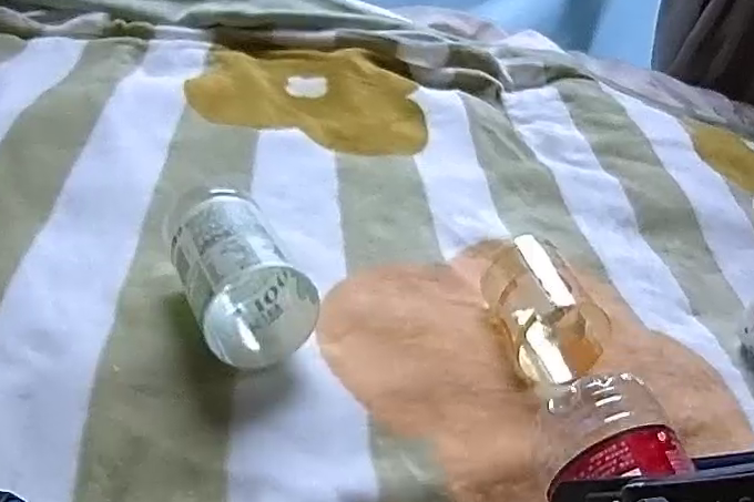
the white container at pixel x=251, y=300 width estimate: 2.1 inches
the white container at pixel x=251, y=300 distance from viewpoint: 12.9 inches
